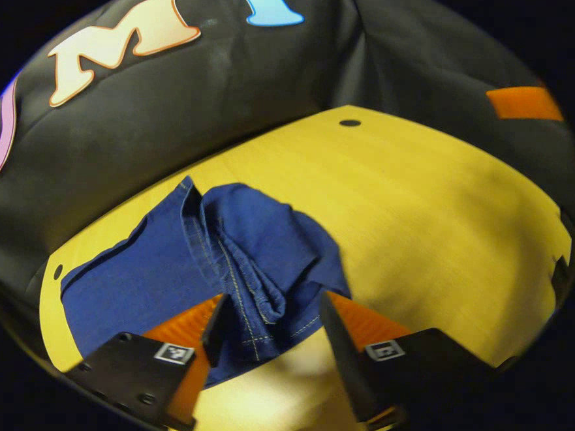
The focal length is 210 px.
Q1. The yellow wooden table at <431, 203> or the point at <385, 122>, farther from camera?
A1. The point at <385, 122>.

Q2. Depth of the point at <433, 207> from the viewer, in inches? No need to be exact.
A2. 9 inches.

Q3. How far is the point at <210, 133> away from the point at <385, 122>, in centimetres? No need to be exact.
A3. 42 centimetres.

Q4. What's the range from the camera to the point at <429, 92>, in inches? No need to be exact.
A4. 18 inches.

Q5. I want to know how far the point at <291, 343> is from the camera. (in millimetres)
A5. 150 millimetres.

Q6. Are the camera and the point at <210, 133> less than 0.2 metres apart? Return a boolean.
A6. False

